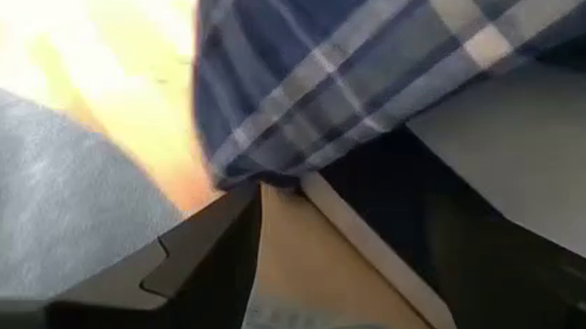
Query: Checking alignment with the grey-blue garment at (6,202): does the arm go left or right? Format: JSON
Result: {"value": "left"}
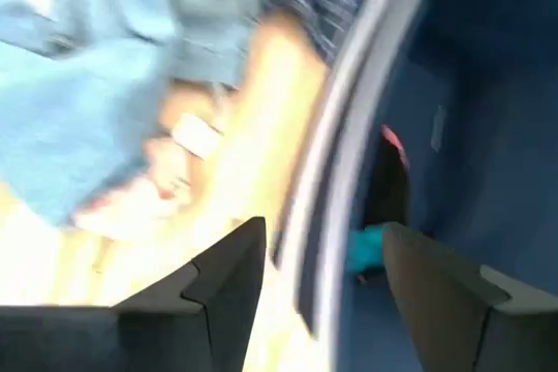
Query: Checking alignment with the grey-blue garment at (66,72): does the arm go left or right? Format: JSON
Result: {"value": "left"}
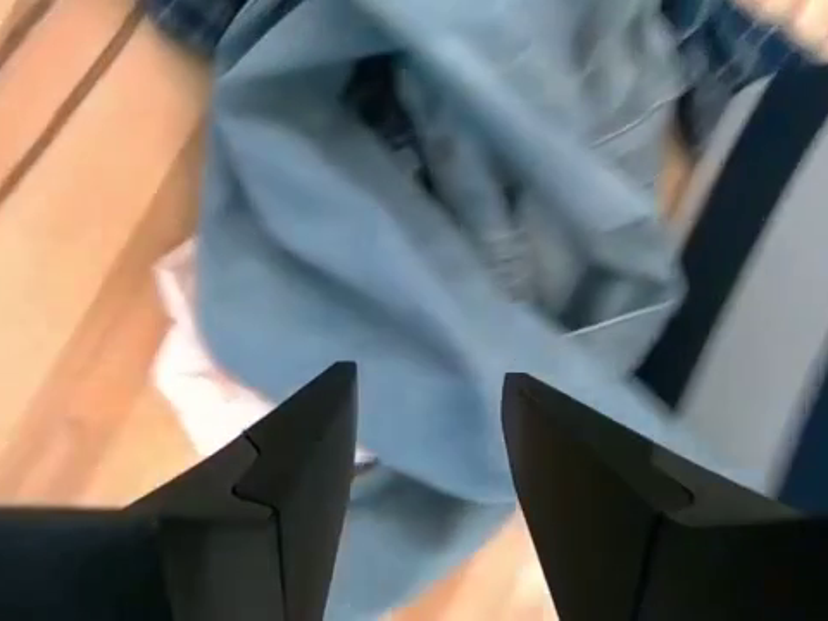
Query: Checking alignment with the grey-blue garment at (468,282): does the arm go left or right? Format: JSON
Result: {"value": "right"}
